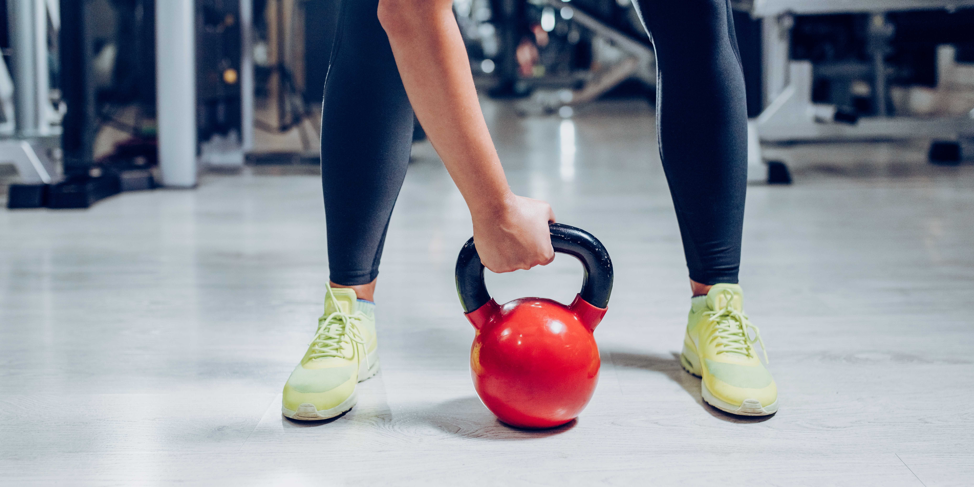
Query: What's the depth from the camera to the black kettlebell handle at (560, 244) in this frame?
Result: 1.50 metres from the camera.
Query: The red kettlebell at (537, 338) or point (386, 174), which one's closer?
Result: The red kettlebell at (537, 338) is closer to the camera.
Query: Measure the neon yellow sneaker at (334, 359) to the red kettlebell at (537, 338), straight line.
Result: They're about 0.34 metres apart.
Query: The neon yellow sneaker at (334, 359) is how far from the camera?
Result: 1.71 metres, roughly.
